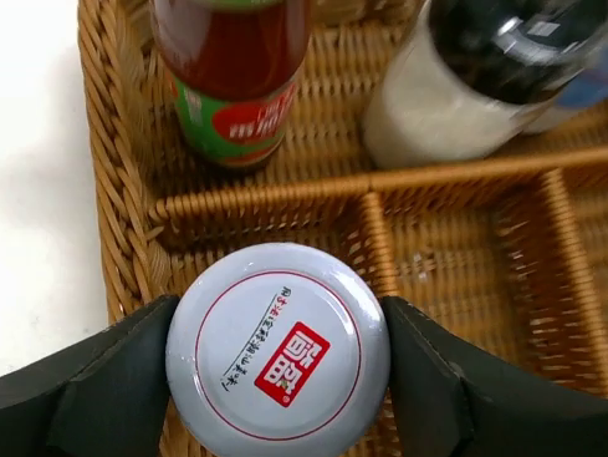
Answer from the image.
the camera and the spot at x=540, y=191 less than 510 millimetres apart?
yep
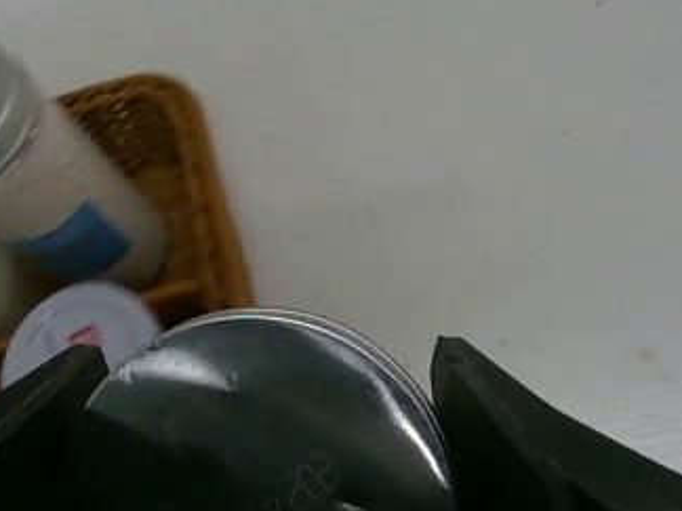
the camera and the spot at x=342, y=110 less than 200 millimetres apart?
nope
